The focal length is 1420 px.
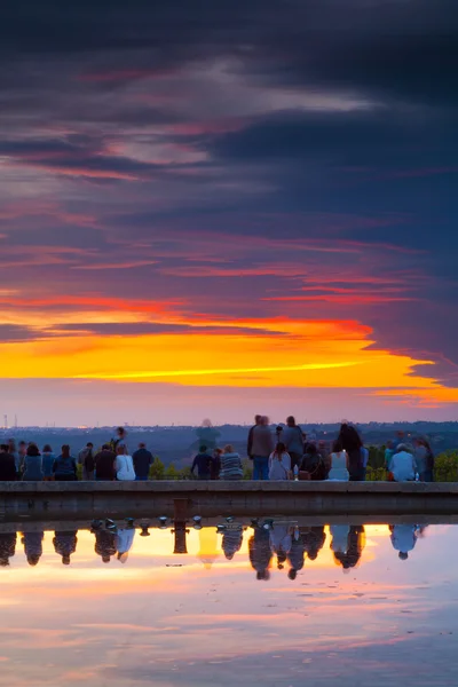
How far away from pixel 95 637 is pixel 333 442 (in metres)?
16.7

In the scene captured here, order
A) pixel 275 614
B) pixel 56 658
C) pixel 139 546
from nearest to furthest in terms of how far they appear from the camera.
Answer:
pixel 56 658 → pixel 275 614 → pixel 139 546

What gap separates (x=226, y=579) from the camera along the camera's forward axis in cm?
1928

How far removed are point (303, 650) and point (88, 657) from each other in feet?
6.76

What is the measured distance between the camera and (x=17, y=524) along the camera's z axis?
27.9 m

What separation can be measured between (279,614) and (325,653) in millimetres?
2495

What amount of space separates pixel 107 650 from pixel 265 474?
57.7 feet

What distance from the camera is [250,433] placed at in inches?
1204

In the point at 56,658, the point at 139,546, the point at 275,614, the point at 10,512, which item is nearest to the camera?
the point at 56,658

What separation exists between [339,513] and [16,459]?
7514 millimetres

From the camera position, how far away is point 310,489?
30.0 metres

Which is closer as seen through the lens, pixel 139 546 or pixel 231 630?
pixel 231 630

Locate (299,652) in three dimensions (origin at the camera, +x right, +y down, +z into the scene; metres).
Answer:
(0.67, 2.95, 13.54)

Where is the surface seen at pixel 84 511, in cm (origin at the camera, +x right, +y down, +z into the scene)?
(-309, 358, 3022)

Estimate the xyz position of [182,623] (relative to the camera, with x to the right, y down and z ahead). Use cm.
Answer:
(-50, 302, 1530)

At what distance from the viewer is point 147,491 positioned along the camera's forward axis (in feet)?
100

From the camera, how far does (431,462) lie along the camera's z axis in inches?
1240

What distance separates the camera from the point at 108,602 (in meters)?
16.9

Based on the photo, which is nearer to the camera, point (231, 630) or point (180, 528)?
point (231, 630)

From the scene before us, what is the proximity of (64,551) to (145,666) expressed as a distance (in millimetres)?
10407

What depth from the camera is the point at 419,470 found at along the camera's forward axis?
31.7 metres

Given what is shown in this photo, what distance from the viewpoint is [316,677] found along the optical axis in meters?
12.2

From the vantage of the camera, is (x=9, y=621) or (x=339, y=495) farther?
(x=339, y=495)
